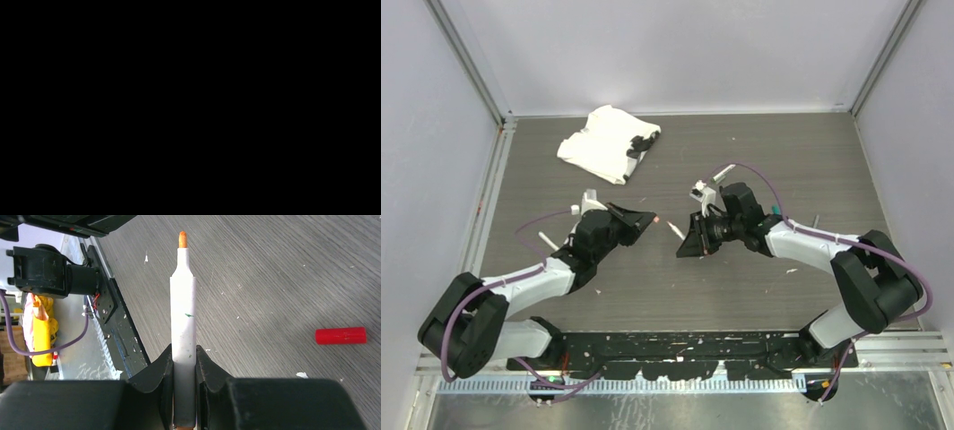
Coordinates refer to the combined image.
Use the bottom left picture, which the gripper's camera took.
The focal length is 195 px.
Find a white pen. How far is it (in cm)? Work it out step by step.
Position in the image: (183, 304)
Endpoints: (171, 330), (195, 330)
Apparent span = 195 - 171 = 24 px
Physical span ≈ 1.2 cm
Distance from the camera = focal length * physical span / apparent span = 195 * 1.2 / 24 = 9.8 cm
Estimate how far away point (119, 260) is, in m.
0.388
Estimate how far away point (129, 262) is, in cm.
36.1
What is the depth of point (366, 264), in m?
0.141
